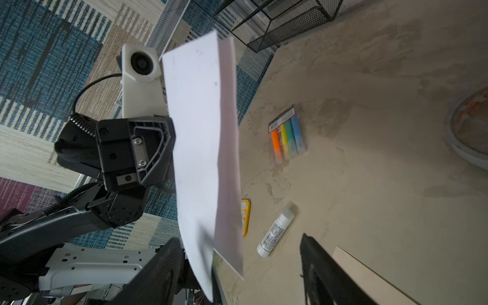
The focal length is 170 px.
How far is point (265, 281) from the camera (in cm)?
32.9
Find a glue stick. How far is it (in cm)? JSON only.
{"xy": [282, 223], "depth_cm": 32.4}
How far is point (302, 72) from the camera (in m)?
0.495
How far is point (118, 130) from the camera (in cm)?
17.2
